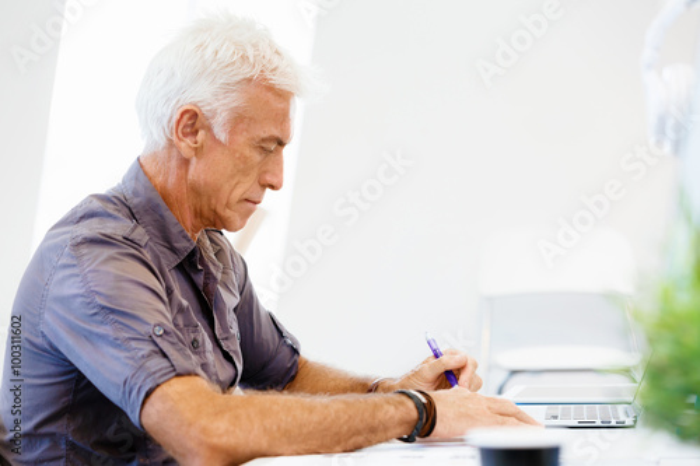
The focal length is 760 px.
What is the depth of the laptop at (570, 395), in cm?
126.7
